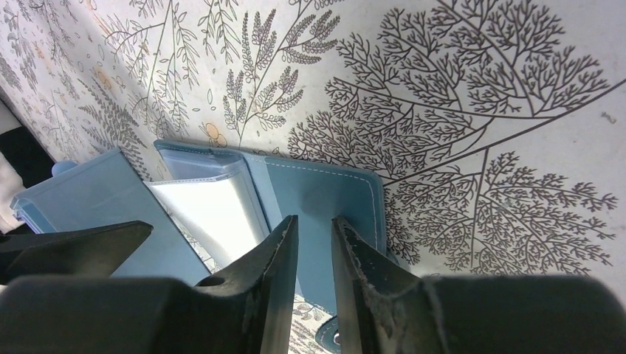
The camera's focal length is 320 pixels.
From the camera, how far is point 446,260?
Roughly 12.9 centimeters.
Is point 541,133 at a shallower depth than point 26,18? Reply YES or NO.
YES.
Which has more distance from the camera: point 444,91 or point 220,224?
Point 220,224.
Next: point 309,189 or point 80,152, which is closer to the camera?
Point 309,189.
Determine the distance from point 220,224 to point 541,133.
Roughly 17.9 centimeters.
